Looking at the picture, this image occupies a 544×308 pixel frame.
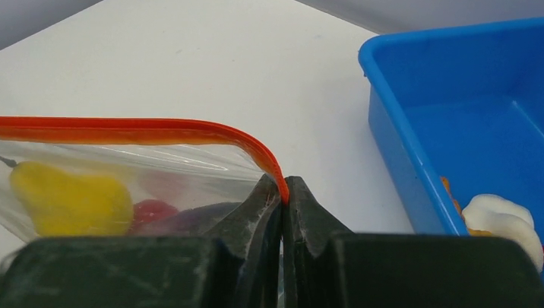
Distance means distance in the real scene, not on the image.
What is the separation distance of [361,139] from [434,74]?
136 millimetres

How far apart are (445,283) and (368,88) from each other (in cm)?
52.4

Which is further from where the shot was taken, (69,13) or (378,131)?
(69,13)

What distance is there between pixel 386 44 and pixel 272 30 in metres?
0.28

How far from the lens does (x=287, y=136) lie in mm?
471

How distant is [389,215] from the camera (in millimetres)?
395

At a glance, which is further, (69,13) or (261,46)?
(69,13)

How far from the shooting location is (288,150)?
45.6cm

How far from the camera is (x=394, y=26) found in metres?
0.61

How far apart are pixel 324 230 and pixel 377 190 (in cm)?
35.4

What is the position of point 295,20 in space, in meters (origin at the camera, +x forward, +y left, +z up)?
(0.636, -0.046, 0.264)

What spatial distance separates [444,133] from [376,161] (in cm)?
11.6

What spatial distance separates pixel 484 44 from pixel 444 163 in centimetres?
16.9

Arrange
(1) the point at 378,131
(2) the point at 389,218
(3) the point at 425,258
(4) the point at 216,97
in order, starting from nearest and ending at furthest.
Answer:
(3) the point at 425,258 < (2) the point at 389,218 < (1) the point at 378,131 < (4) the point at 216,97

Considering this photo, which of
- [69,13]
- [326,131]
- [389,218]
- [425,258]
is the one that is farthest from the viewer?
[69,13]

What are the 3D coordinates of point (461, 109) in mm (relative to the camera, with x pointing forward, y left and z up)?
(485, -292, 68)

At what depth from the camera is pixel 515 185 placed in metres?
0.41

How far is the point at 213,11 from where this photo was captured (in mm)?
662

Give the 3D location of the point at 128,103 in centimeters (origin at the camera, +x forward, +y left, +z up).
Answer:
(51.9, 22.3, 7.9)

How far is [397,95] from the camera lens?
1.506ft

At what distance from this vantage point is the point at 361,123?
47.9 centimetres

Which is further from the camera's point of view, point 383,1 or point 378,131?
point 383,1

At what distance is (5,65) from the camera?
58.2 cm
